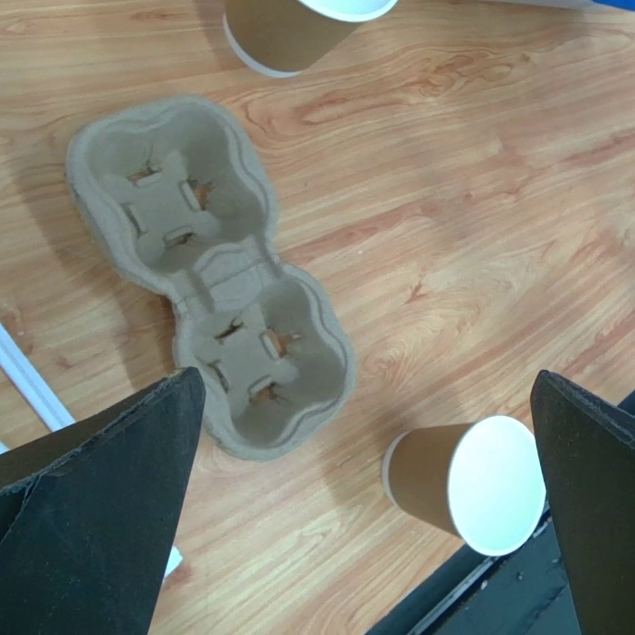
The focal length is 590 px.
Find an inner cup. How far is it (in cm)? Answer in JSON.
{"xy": [496, 491], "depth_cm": 38.0}
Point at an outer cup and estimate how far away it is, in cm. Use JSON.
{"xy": [459, 469], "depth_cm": 36.4}
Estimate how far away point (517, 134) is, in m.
0.573
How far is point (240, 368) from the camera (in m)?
0.378
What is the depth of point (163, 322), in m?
0.361
